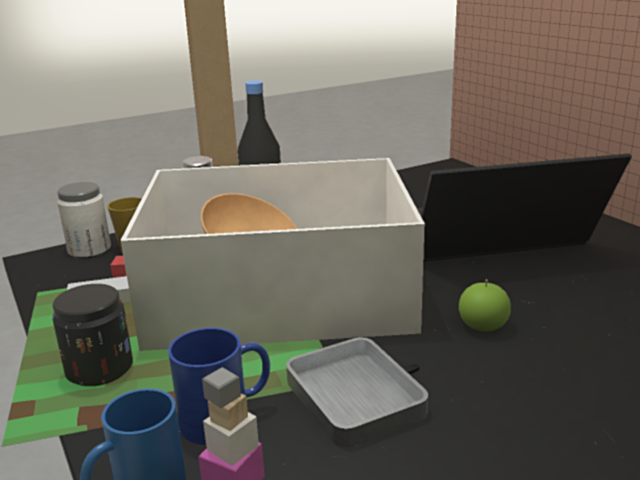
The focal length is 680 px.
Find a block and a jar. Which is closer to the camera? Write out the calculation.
Block: at (229, 413), depth ≈ 60.7 cm
Jar: at (83, 219), depth ≈ 121.2 cm
Comparison: 60.7 < 121.2
Closer: block
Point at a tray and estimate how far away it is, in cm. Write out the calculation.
Location: (356, 391)
Endpoints: (307, 407), (405, 371)
Apparent span = √((405 - 307)² + (407 - 371)²) = 104 px
True span ≈ 13.1 cm
Distance from the camera = focal length × true span / apparent span = 680 × 13.1 / 104 = 85.7 cm
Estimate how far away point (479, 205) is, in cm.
109.8
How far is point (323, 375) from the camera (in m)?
0.879
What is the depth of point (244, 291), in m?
0.926
